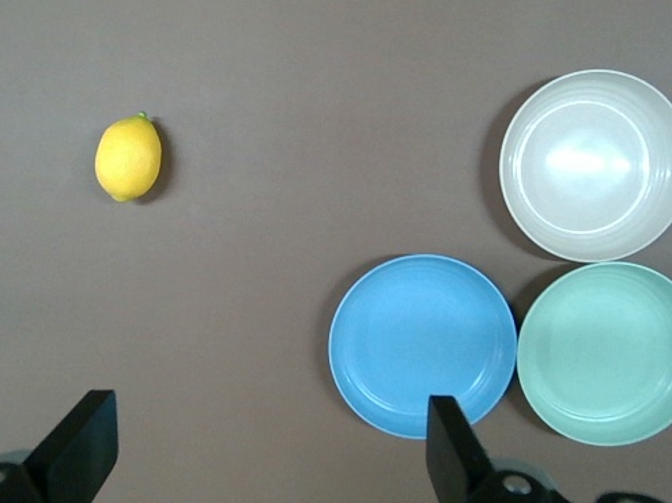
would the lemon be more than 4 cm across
Yes.

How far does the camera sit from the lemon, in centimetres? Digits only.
50.8

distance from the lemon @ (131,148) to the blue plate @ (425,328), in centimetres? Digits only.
35.5

